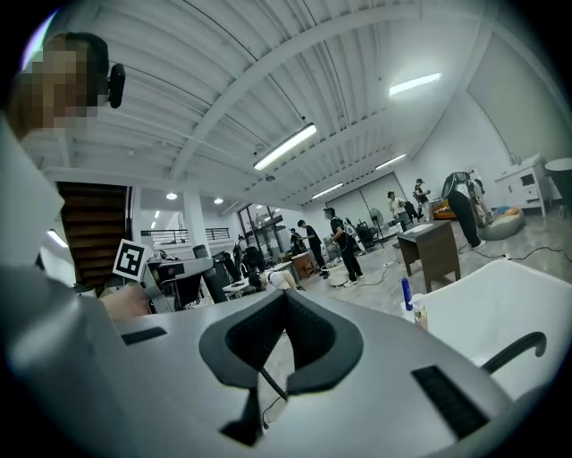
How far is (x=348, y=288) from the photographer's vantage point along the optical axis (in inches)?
90.39

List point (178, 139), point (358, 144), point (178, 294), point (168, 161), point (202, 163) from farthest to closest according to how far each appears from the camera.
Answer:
point (358, 144)
point (202, 163)
point (168, 161)
point (178, 139)
point (178, 294)

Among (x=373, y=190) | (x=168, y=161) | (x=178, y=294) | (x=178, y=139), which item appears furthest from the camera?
(x=373, y=190)

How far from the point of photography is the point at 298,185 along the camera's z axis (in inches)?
166.28

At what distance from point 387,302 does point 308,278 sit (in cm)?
260.8

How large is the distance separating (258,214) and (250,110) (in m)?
3.710

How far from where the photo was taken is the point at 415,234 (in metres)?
1.184

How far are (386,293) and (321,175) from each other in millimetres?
3607

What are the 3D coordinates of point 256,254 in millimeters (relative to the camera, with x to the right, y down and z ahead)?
(-812, 761, 3400)

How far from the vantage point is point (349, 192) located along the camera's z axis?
4.662 metres

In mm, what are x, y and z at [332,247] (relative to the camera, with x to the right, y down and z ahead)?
(1721, 889, 5211)

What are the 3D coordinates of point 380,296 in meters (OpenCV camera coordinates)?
(1.299, 1.016, 1.583)

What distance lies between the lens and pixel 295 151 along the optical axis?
8.509 ft

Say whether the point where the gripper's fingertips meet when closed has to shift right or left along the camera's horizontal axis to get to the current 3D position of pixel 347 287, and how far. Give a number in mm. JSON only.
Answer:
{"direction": "right", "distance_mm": 1128}

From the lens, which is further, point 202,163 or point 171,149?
point 202,163

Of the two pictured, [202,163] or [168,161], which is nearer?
[168,161]

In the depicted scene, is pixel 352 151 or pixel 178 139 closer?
pixel 178 139

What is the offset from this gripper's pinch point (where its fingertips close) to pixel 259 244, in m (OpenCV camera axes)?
(-1.066, 0.679, 4.841)

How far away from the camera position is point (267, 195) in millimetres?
4087

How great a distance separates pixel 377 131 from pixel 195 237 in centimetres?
434.0

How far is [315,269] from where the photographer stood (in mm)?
4320

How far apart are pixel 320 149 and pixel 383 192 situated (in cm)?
307.6

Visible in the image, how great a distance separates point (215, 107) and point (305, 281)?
4080 millimetres

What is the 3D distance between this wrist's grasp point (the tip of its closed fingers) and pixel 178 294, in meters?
0.258

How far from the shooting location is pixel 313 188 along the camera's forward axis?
14.661ft

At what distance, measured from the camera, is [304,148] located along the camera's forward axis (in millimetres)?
2594

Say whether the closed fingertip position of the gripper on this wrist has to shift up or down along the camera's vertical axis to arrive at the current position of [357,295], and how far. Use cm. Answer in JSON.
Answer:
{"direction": "down", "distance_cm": 107.5}
